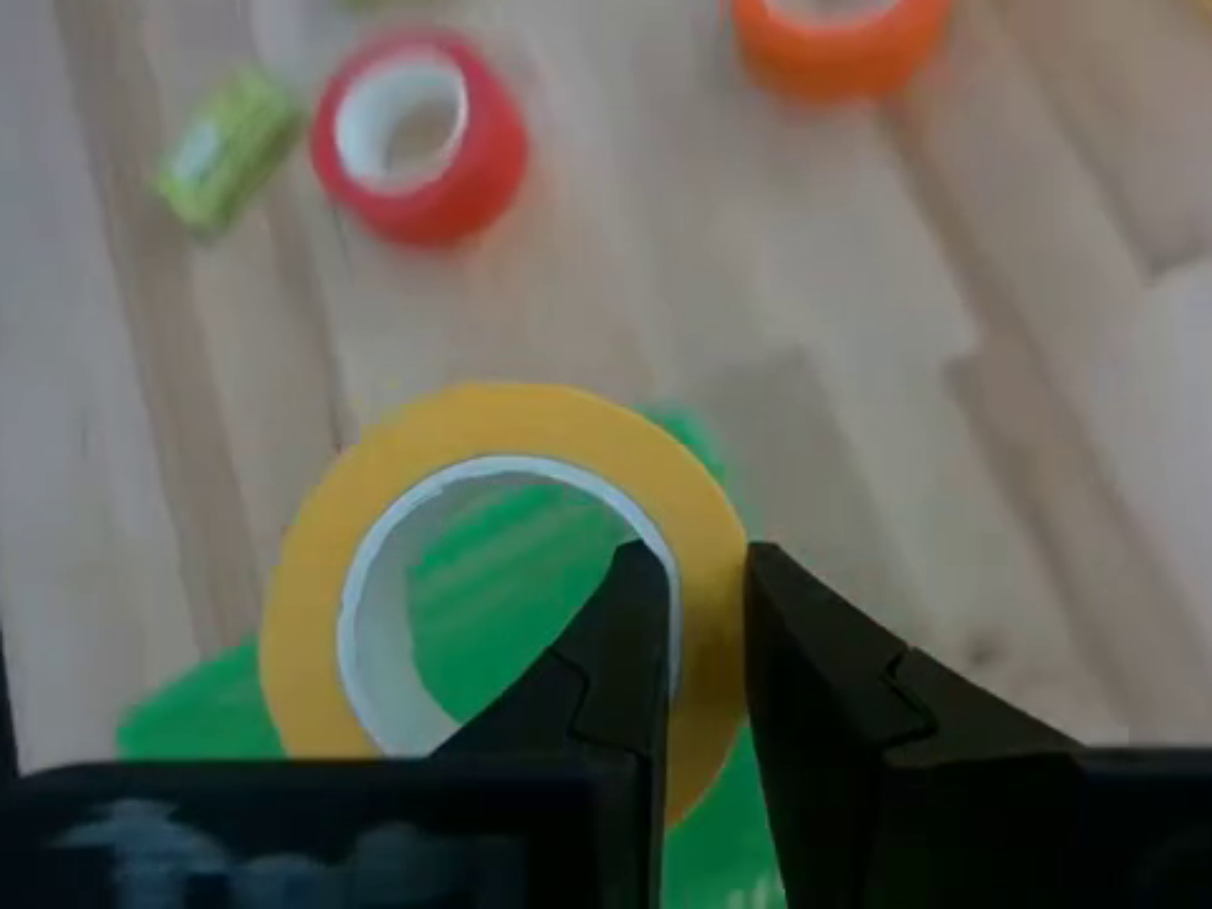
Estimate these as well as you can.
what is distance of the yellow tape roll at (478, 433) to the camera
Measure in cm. Roughly 11.0 cm.
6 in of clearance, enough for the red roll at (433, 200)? Yep
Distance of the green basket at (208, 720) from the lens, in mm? That's 197 mm.
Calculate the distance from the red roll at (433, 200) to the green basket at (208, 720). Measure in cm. It comes to 15.0 cm.
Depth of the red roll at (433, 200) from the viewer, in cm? 23.7 cm from the camera.
